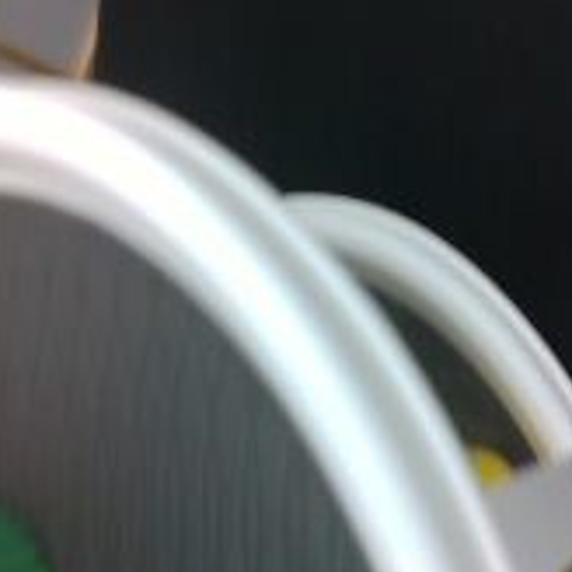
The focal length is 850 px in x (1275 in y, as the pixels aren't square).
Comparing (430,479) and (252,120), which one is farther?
(252,120)

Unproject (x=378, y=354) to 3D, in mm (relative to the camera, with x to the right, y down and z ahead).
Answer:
(17, 9, 160)

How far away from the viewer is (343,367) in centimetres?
15.7

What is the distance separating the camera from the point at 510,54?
0.329 m

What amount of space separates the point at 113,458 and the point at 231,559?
0.033m

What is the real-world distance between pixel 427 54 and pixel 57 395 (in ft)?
0.663

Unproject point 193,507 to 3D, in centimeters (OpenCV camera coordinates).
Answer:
(-1.9, 3.0, 17.3)

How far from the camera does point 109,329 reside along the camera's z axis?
18.6 cm

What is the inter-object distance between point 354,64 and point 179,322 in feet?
0.661

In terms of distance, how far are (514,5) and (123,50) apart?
7.33 inches

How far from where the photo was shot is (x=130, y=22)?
415 mm

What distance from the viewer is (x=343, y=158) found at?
1.182 ft

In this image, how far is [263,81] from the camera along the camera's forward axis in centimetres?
37.9

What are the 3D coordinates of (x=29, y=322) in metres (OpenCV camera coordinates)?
(-0.058, 0.006, 0.197)

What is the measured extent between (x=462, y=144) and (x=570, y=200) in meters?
0.045

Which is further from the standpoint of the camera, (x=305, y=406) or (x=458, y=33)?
(x=458, y=33)

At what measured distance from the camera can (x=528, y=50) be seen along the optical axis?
326 millimetres

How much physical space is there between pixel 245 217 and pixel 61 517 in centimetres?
6.3

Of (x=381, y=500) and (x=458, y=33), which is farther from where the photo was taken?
(x=458, y=33)

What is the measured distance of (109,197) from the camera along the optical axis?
0.599 ft

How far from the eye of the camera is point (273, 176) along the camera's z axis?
1.227 feet
